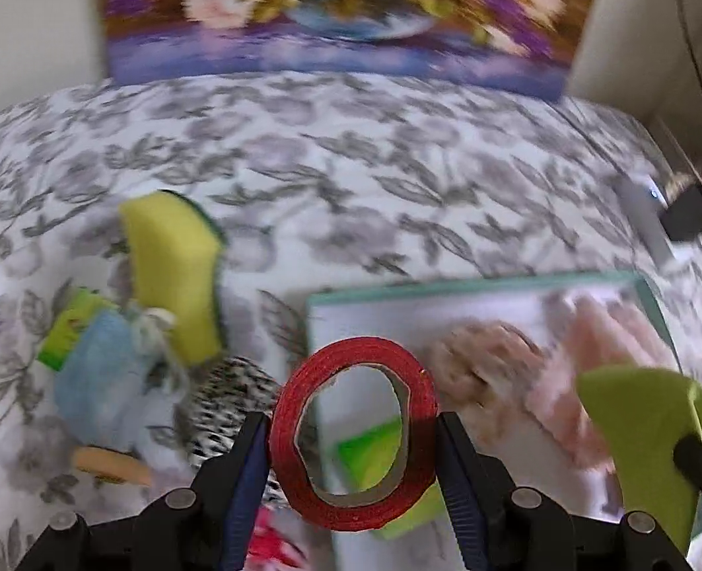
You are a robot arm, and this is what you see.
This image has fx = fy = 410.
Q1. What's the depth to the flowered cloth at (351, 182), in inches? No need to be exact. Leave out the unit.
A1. 14

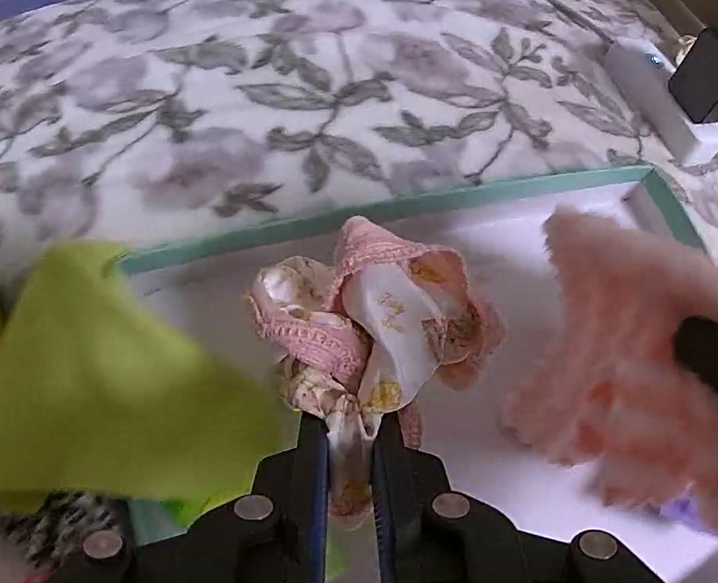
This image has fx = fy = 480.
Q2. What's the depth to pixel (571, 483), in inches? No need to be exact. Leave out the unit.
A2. 7

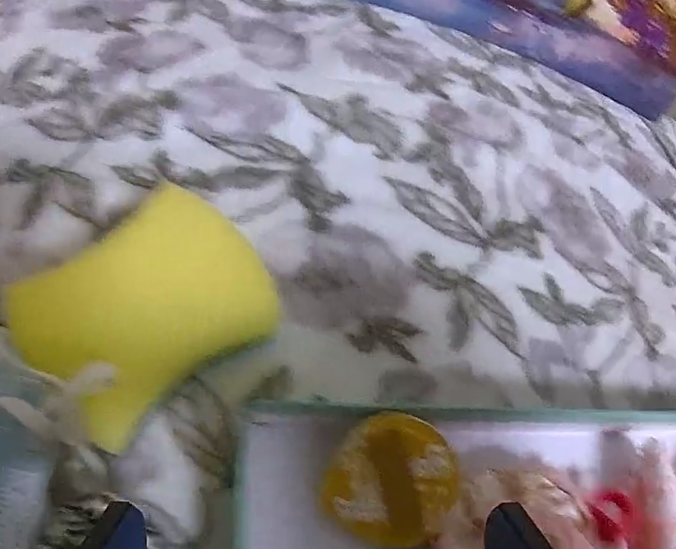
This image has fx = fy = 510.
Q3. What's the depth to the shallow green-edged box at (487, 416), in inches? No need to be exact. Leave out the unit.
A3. 8

